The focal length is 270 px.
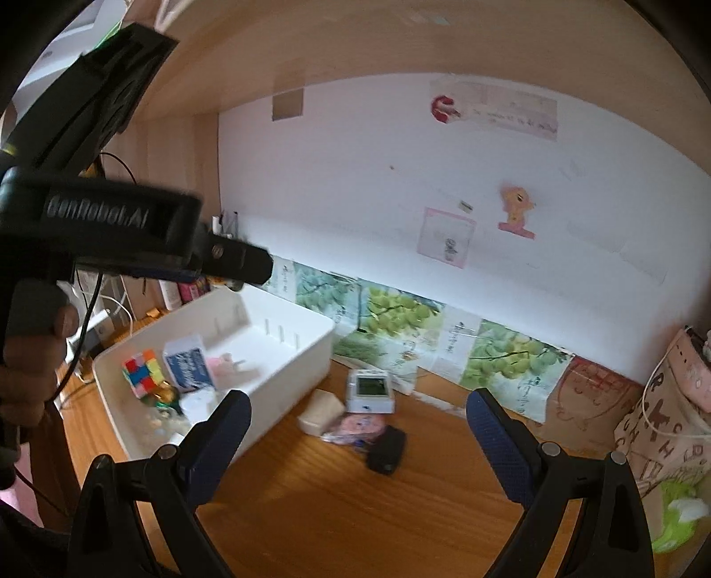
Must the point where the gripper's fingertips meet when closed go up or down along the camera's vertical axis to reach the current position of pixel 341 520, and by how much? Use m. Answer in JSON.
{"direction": "down", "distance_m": 0.207}

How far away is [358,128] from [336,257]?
232 millimetres

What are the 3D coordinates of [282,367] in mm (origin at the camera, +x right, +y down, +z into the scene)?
(-87, 72, 302)

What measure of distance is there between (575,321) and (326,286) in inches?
16.82

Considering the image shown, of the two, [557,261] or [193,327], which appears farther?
[193,327]

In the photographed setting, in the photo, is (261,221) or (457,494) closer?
(457,494)

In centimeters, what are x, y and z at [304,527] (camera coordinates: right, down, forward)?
(-6.0, 25.0, 22.8)

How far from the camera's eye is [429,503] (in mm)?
256

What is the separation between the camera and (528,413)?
332 millimetres

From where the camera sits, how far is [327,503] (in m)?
0.259

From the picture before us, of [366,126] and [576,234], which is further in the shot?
[366,126]

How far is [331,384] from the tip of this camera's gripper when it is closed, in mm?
302

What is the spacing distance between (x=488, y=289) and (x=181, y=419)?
1.478 ft

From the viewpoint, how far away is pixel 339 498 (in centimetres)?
26.6

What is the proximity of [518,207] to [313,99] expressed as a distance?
1.211 feet

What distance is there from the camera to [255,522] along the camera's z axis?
0.738 ft

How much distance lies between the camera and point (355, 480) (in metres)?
0.287

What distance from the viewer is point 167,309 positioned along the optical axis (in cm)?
54.4

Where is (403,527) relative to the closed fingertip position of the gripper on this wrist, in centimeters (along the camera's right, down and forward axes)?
(5.0, 21.5, 10.1)

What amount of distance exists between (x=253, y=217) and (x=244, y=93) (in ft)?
0.956

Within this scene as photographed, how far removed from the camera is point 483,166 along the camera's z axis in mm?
266

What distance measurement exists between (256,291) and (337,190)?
0.740 ft

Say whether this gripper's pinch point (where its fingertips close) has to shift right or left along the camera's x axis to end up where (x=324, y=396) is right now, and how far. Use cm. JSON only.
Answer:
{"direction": "left", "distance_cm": 4.7}

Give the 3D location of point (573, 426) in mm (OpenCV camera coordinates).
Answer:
(310, 174, 273)

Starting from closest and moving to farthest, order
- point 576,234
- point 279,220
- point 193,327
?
point 576,234, point 193,327, point 279,220

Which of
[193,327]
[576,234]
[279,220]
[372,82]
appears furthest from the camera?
[279,220]

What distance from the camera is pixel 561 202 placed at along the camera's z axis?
217 mm
